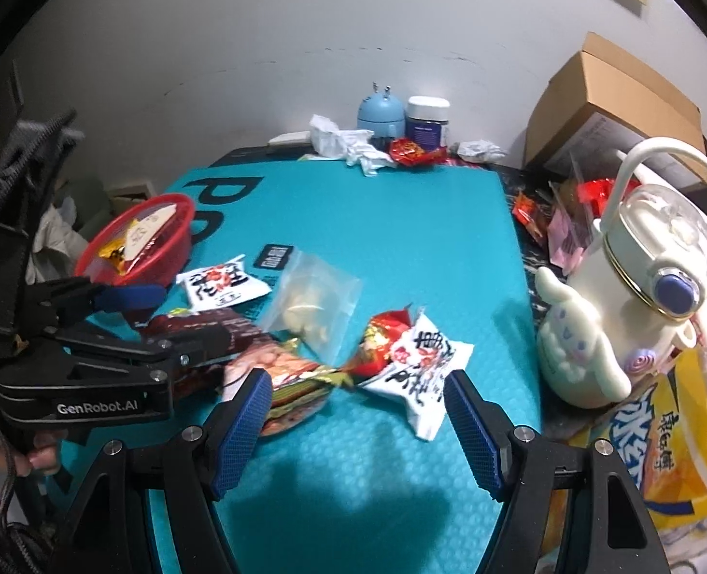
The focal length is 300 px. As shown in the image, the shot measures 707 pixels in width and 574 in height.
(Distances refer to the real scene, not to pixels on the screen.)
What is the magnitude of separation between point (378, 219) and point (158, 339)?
0.886 ft

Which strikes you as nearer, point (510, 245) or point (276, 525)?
point (276, 525)

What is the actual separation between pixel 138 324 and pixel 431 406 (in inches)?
11.58

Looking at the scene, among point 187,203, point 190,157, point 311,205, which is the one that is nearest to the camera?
point 187,203

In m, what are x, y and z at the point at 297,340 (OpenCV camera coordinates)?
(-0.043, 0.041, 0.224)

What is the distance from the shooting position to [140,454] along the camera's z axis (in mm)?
60

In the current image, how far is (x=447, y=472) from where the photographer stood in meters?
0.148

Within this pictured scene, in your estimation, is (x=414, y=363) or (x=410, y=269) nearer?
(x=414, y=363)

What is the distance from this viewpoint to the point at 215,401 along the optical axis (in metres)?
0.199

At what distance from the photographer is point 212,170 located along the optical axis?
500 millimetres

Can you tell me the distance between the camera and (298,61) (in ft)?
1.436

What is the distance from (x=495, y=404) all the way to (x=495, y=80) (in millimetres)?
513

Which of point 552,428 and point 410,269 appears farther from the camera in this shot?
point 410,269

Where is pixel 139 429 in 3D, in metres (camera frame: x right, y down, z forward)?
(-0.180, 0.118, 0.179)

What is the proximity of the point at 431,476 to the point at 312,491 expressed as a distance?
74 millimetres

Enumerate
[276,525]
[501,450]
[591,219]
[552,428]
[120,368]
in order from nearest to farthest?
[501,450], [120,368], [276,525], [552,428], [591,219]

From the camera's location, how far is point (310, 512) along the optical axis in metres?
0.142

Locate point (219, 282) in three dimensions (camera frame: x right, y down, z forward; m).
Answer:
(-0.119, -0.005, 0.246)

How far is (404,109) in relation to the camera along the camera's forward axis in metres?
0.429

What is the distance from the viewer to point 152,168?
0.745 m

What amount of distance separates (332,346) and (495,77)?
48.8 centimetres

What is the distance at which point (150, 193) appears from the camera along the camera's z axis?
0.813 m

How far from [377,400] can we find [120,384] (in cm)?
15.8
